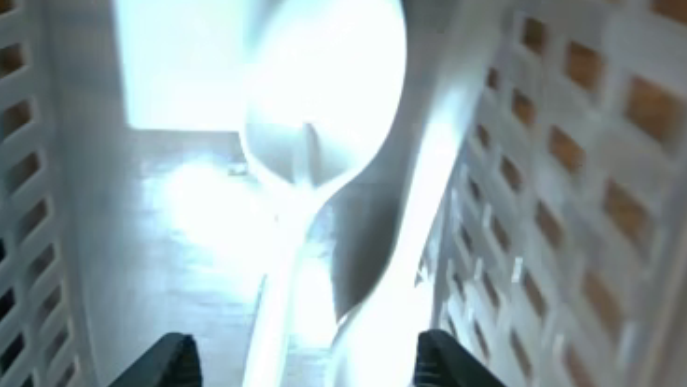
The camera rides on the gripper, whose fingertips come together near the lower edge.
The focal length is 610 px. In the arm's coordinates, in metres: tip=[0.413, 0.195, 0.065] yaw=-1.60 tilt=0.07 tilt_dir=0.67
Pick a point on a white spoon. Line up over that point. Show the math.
White spoon: pixel (329, 60)
Where the gripper would land: (310, 205)
Gap right in the picture ≈ 0.004 m
Gap up in the picture ≈ 0.036 m
Picture right, in the arm's axes = (cos(yaw), sin(yaw)) = (cos(-1.60), sin(-1.60)) = (-0.029, -1.000)
Picture up, in the arm's axes = (-sin(yaw), cos(yaw)) = (1.000, -0.029)
Move = gap right × picture right + gap up × picture up = 0.004 × (-0.029, -1.000) + 0.036 × (1.000, -0.029) = (0.036, -0.005) m
New position = tip + move = (0.413, 0.195) + (0.036, -0.005) = (0.449, 0.190) m
Length of the move = √(0.036² + (-0.005)²) = 0.036 m
Lined up already (within 0.02 m)? 0.036 ≥ 0.02, so no
